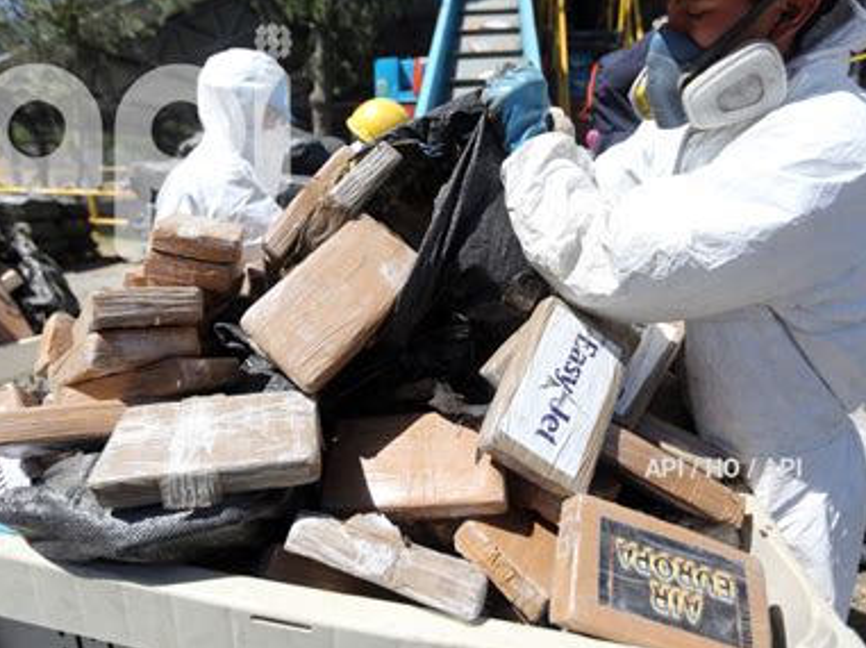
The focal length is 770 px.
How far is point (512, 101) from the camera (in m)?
0.87
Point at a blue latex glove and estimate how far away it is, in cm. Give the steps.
Position in the image: (519, 103)
Edge pixels: (517, 69), (521, 144)
Size in pixels = √((521 - 517)² + (144 - 69)²) = 75 px
True size ≈ 8.5 cm
Depth = focal length · true size / size in pixels = 770 · 8.5 / 75 = 87.3 cm
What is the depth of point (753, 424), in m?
0.82
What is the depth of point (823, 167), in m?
0.69
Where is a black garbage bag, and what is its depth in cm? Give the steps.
Position in the image: (448, 260)
Edge pixels: (428, 376), (471, 96)
Size in pixels = √((471 - 428)² + (376 - 96)²) = 283 px
True size ≈ 31.7 cm
Depth = focal length · true size / size in pixels = 770 · 31.7 / 283 = 86.3 cm
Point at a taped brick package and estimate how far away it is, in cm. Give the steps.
Position in the image: (207, 451)
Edge pixels: (89, 476), (319, 430)
Size in pixels = √((319 - 89)² + (476 - 430)²) = 235 px
True size ≈ 22.0 cm
Depth = focal length · true size / size in pixels = 770 · 22.0 / 235 = 72.1 cm
